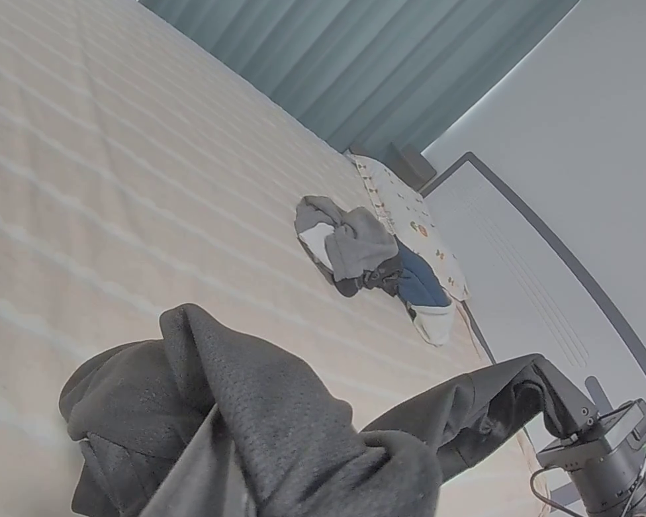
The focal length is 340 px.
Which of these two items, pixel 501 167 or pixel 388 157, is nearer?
pixel 501 167

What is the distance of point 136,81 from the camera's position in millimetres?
575

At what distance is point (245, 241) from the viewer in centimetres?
52.6

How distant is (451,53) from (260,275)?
1.72 metres

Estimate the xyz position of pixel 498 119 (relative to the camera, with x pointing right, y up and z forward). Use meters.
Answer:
(0.935, 0.690, 1.630)

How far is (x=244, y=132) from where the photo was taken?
83.4 centimetres

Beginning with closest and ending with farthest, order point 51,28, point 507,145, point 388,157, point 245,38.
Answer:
point 51,28
point 245,38
point 507,145
point 388,157

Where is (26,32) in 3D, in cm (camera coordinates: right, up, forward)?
(-50.8, 39.2, 37.7)

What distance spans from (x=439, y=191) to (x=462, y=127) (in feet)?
1.50

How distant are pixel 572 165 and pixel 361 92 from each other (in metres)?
1.04

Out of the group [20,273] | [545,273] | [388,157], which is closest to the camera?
[20,273]

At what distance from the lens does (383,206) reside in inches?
50.92

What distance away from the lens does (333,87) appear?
161.0 cm

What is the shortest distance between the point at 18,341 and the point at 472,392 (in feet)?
1.10

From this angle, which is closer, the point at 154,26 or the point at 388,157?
the point at 154,26

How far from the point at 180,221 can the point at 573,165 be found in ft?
4.88

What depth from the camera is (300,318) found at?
20.16 inches

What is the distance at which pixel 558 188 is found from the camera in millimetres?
1249

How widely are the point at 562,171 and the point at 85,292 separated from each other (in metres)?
1.60

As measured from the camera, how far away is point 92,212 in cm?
32.3

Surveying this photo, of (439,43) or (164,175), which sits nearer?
(164,175)

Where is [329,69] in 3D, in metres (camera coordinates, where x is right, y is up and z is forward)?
(0.055, 0.919, 1.543)

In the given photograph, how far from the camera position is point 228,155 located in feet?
2.20
